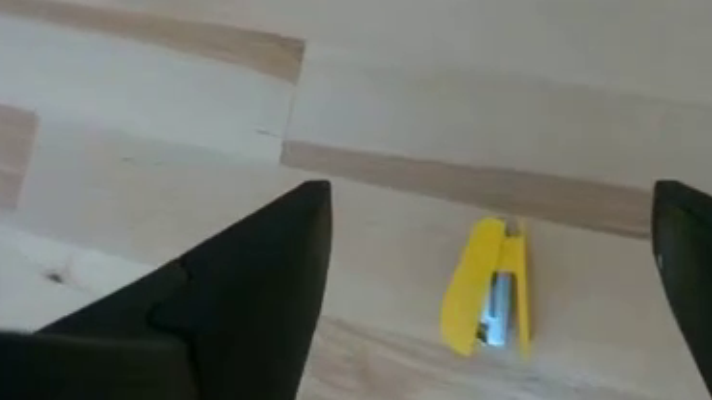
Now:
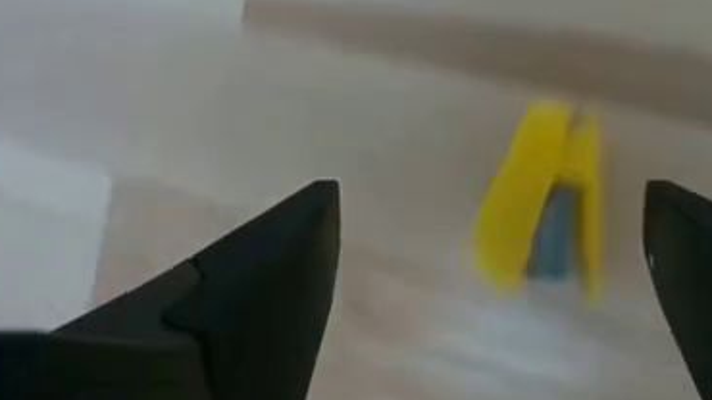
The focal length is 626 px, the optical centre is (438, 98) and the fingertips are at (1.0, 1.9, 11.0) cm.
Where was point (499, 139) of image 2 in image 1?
[457, 243]
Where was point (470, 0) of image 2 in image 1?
[441, 147]
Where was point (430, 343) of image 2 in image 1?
[411, 398]
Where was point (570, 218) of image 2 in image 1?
[507, 298]
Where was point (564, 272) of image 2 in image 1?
[504, 341]
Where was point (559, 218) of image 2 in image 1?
[499, 298]
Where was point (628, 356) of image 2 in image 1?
out of view
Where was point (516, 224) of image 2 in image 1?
[470, 303]
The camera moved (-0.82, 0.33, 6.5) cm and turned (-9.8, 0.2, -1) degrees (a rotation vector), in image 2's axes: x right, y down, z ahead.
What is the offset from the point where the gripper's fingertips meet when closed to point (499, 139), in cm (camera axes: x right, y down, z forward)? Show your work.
In image 1: (457, 243)
Lens distortion: small
Without the rotation = (457, 243) rotated by (9.8, -0.2, 1) degrees = (453, 134)
Parallax in x = 453 - 499 = -46 px
Pixels from centre = 453 - 438 = 15 px
Depth = (focal length * move right - pixels from centre * move ahead) / parallax = (626 * (-0.82) - 15 * 6.5) / (-46) = (-513.32 - 97.5) / (-46) = -610.82 / (-46) = 13.3 cm
Right of the camera = (x - centre x) * depth / focal length = (499 - 438) * 13.3 / 626 = 1.3 cm
Down from the camera = (y - centre y) * depth / focal length = (139 - 98) * 13.3 / 626 = 0.9 cm
From the fingertips = (right, down, depth) - fingertips = (1.3, 0.9, 13.3) - (1.0, 1.9, 11.0) = (0.3, -1.0, 2.3) cm
Would the fingertips close on that exact spot? no
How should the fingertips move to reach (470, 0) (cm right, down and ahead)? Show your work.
In image 1: (441, 147)
Lens distortion: small
Without the rotation = (441, 147) rotated by (9.8, -0.2, 1) degrees = (439, 40)
Parallax in y = 40 - 0 = 40 px
Pixels from centre = 40 - 98 = -58 px
Depth = (focal length * move down - pixels from centre * move ahead) / parallax = (626 * 0.33 - (-58) * 6.5) / 40 = (206.58 - (-377)) / 40 = 583.58 / 40 = 14.6 cm
Right of the camera = (x - centre x) * depth / focal length = (470 - 438) * 14.6 / 626 = 0.7 cm
Down from the camera = (y - centre y) * depth / focal length = (0 - 98) * 14.6 / 626 = -2.3 cm
From the fingertips = (right, down, depth) - fingertips = (0.7, -2.3, 14.6) - (1.0, 1.9, 11.0) = (-0.3, -4.2, 3.6) cm
Would the fingertips close on that exact spot? no
